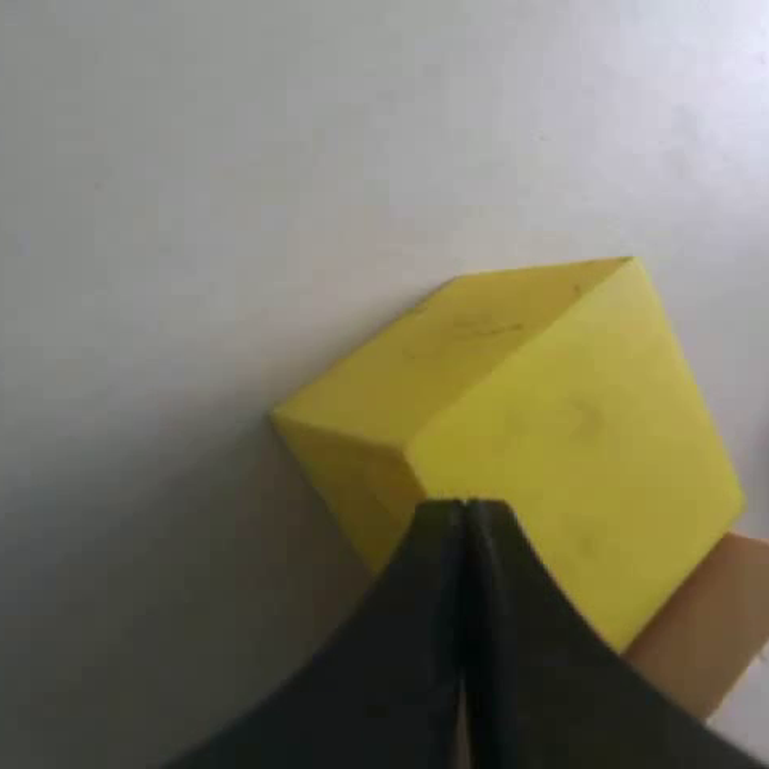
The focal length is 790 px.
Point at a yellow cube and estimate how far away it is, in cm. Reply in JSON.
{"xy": [535, 388], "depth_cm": 13.4}
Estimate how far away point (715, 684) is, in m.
0.134
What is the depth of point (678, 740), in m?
0.062
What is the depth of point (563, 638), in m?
0.079
